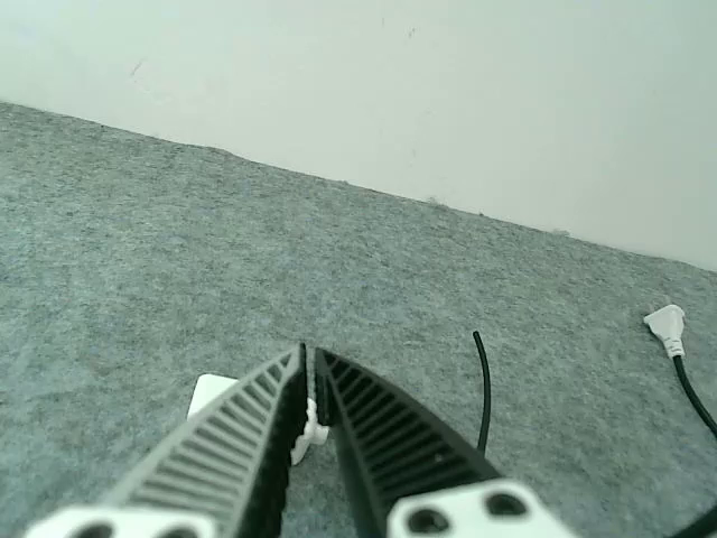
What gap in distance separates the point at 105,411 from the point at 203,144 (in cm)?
26.3

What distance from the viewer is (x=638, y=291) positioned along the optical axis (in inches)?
16.13

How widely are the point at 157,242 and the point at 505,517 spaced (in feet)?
0.931

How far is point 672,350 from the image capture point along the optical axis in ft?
1.135

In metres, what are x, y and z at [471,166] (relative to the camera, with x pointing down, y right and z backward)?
(-0.087, 0.096, -0.423)

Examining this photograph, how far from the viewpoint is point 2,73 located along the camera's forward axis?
0.393 m

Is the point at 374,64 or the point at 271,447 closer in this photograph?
the point at 271,447

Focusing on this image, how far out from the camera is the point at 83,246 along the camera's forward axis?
29.5cm

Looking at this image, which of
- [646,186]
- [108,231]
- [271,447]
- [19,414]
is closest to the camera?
[271,447]

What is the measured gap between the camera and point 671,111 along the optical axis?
1.277ft

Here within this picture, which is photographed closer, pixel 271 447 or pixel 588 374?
pixel 271 447

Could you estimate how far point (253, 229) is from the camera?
35.1 cm

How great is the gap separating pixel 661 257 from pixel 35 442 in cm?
49.8

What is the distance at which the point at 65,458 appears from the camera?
7.73 inches

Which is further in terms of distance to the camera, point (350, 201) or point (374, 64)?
point (350, 201)

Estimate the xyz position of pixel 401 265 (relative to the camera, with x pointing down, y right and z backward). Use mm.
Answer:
(-4, 32, -360)

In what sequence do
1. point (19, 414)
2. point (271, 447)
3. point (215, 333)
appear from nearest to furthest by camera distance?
point (271, 447) < point (19, 414) < point (215, 333)

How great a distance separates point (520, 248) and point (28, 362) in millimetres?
351

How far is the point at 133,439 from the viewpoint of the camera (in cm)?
20.9

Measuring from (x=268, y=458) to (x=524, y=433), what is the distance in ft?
0.688

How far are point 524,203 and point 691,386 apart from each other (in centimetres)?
18.9

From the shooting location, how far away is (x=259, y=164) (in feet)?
1.389

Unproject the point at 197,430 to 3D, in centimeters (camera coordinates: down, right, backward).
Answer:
(3.0, -2.9, -9.4)
